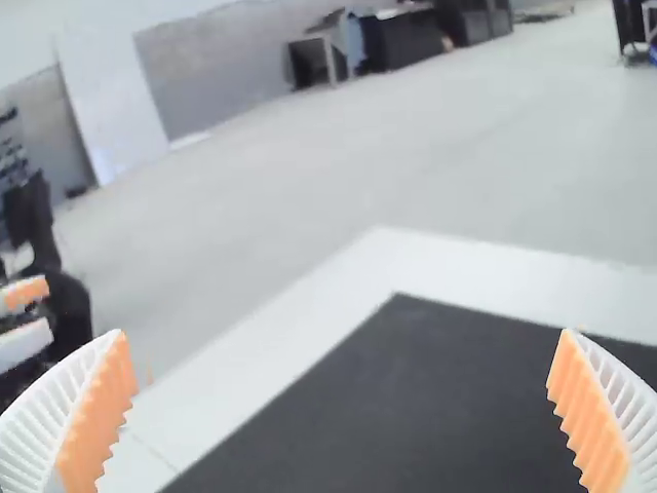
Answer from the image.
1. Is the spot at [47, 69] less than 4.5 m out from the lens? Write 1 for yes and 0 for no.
1
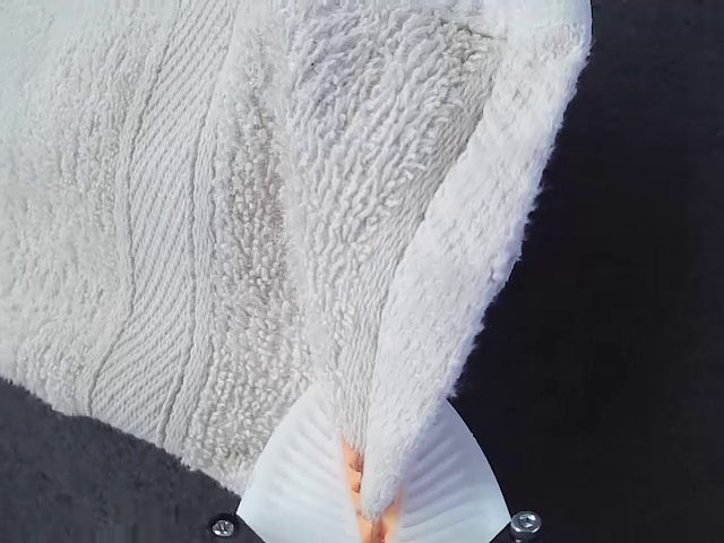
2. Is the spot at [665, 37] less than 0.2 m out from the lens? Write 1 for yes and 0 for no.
1
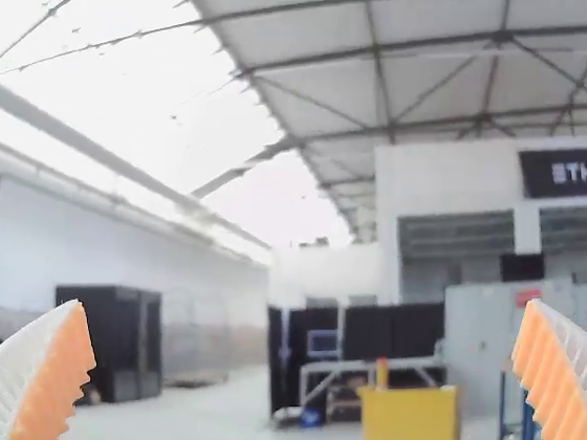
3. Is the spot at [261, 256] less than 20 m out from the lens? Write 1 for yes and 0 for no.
1
